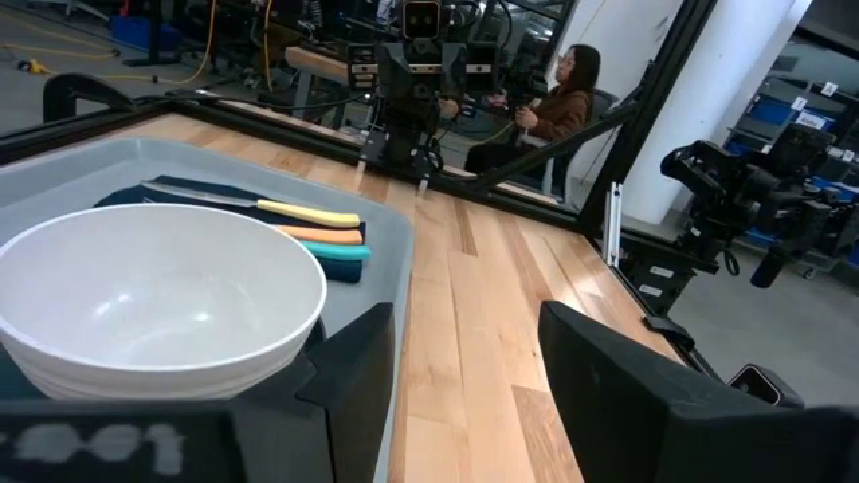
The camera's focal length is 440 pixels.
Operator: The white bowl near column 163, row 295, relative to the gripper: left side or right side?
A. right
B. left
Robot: B. left
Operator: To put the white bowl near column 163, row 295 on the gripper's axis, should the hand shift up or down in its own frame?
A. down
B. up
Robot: A. down
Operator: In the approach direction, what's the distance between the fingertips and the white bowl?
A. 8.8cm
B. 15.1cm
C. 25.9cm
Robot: B. 15.1cm
